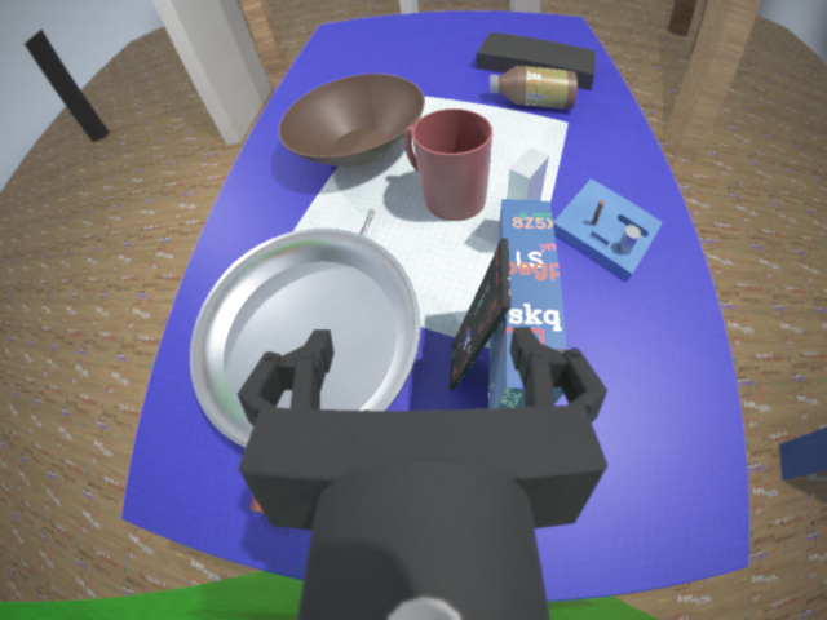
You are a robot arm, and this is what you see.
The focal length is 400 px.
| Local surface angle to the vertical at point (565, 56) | 90 deg |
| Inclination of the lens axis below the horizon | 62 deg |
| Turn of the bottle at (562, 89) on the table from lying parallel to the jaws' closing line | 8 deg |
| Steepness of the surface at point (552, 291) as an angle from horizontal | 0 deg |
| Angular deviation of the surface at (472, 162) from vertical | 1 deg |
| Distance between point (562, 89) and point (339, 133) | 14.1 inches |
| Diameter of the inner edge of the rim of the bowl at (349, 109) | 8.1 inches |
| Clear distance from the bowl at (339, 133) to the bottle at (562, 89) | 5.0 inches |
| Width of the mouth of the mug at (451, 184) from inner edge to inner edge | 3.2 inches |
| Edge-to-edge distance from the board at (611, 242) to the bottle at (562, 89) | 6.6 inches |
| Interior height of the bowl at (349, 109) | 2.7 inches |
